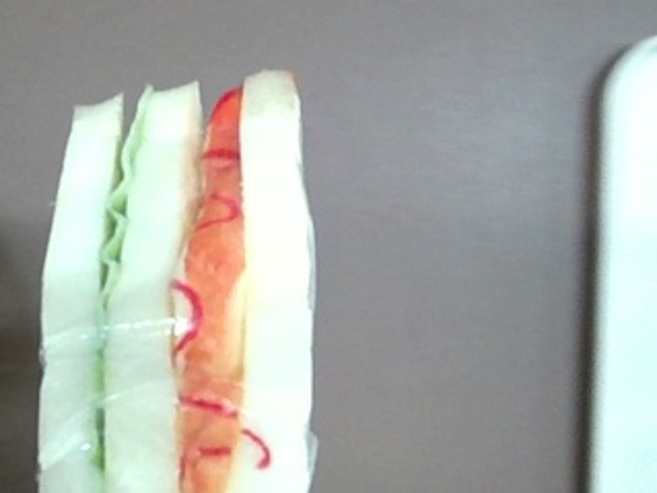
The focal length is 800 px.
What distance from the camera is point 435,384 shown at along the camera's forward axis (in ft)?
1.31

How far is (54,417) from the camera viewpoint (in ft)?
0.40

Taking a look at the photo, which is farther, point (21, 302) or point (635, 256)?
point (635, 256)

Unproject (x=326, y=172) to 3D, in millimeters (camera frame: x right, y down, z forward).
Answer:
(-2, -36, 390)

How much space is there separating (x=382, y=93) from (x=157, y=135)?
26.7 centimetres

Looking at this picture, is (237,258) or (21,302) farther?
(21,302)

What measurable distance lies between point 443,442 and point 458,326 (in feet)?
0.19

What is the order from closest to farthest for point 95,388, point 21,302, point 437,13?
1. point 95,388
2. point 21,302
3. point 437,13

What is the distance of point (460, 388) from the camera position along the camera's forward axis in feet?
1.31

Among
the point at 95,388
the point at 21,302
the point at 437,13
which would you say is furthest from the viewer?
the point at 437,13

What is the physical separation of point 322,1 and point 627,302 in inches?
8.18

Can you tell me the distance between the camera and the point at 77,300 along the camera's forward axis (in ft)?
0.41

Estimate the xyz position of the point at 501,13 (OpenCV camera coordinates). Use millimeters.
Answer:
(82, -112, 399)

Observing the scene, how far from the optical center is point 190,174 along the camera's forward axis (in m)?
0.13

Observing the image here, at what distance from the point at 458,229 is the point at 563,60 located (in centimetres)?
9.6

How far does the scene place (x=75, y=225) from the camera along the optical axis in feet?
0.43

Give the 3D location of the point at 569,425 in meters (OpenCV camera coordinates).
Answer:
(0.118, 0.089, 0.408)

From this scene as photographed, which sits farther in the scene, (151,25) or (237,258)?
(151,25)

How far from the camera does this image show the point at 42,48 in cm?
37.1

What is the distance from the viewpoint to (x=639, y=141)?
40.6 centimetres

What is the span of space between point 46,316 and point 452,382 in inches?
11.78

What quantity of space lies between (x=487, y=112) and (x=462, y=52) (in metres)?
0.03

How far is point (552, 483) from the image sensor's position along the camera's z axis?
1.337 feet
